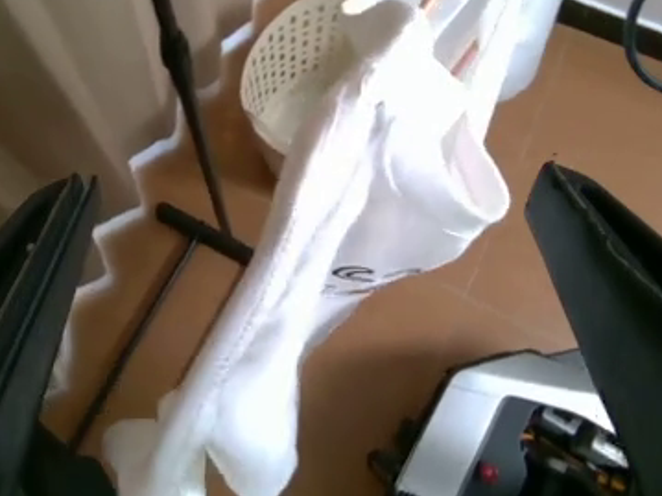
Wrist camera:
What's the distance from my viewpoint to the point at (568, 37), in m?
1.63
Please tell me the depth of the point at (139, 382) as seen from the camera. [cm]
131
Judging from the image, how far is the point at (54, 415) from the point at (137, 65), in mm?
779
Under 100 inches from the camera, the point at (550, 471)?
yes
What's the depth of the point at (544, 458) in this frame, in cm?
114
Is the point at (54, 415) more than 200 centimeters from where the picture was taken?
no
